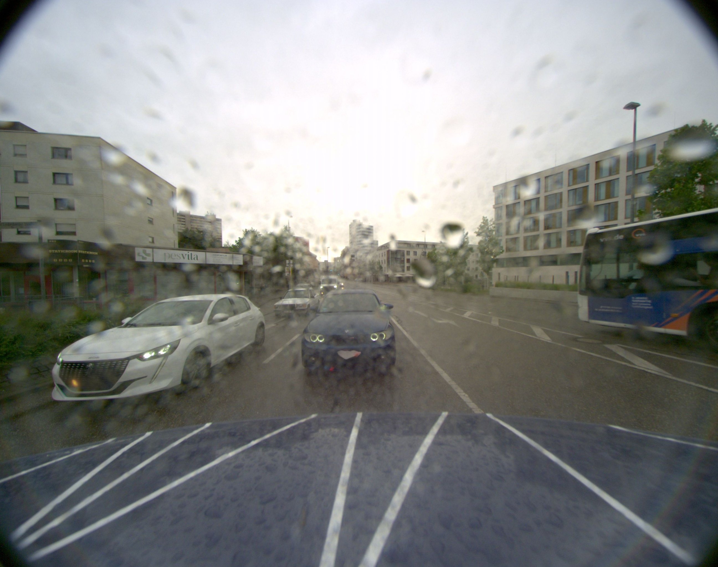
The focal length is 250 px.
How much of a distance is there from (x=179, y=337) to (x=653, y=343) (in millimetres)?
10286

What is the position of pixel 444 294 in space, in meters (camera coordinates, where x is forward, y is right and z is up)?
(27.14, 9.01, -0.89)

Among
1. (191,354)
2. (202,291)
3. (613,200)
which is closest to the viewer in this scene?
(191,354)

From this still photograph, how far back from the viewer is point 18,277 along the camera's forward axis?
15256mm

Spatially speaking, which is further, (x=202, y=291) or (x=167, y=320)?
(x=202, y=291)

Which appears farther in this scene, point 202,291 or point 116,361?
point 202,291

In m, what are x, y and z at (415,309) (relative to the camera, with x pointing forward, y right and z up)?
(14.72, 3.20, -1.35)

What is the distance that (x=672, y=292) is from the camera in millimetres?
5244

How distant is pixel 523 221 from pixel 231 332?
179 feet

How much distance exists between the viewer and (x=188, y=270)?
1810 centimetres

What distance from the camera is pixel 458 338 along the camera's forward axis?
7.28 metres

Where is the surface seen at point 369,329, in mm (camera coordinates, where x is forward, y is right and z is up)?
(4626, 167, -800)

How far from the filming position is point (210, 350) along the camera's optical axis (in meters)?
4.41

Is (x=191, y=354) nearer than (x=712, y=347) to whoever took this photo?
Yes

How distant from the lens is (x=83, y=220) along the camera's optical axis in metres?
27.7

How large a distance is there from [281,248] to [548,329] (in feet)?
127

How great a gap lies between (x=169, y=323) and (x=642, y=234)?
10.6 m

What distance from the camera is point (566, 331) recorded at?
315 inches

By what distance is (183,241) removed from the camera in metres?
57.9

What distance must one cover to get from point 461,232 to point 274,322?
25.3m

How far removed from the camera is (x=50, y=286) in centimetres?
1474

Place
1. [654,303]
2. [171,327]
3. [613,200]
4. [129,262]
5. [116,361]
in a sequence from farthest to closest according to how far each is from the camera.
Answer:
[613,200] > [129,262] > [654,303] > [171,327] > [116,361]

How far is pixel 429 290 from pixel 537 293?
20.1 meters
